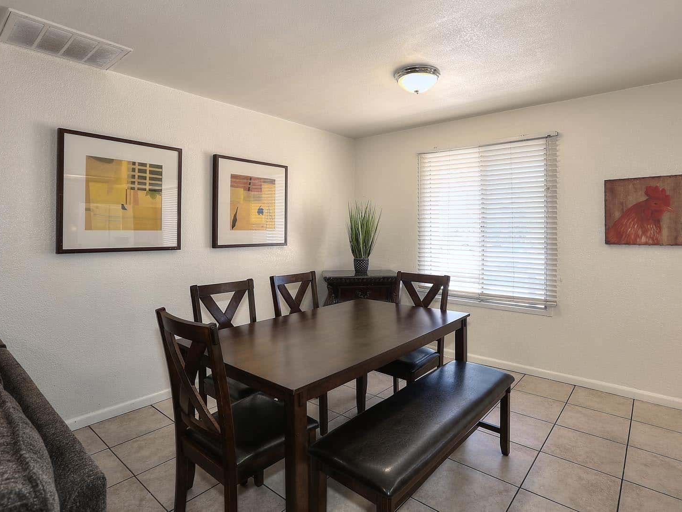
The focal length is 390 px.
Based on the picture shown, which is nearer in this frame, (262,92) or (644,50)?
(644,50)

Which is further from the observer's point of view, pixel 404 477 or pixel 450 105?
pixel 450 105

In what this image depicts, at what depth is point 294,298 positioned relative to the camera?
10.2 ft

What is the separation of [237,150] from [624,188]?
10.5 feet

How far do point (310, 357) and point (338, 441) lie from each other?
359mm

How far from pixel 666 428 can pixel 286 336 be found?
8.59 ft

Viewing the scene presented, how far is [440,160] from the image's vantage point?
13.2ft

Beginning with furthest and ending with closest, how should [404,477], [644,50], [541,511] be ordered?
1. [644,50]
2. [541,511]
3. [404,477]

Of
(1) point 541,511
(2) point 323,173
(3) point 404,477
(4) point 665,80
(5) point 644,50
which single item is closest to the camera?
(3) point 404,477

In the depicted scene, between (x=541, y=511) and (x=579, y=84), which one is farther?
(x=579, y=84)

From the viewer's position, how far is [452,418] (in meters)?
1.73

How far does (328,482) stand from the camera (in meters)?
2.08

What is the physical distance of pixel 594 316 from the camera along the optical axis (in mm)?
3160

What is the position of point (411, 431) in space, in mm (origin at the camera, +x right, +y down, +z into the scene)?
(294, 728, 1619)

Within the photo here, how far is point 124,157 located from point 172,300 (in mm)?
1105

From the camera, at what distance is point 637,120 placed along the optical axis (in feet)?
9.57

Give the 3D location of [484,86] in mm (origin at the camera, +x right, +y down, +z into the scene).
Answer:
(1101, -1293, 2950)

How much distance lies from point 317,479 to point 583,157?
3.15m

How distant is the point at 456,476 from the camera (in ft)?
6.86

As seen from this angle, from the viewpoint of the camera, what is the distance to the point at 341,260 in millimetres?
4597

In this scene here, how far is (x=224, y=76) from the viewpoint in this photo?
9.18 ft

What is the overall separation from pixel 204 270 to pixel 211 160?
919 millimetres

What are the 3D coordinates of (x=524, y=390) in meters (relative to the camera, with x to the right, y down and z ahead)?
(1.52, 1.11, 3.18)
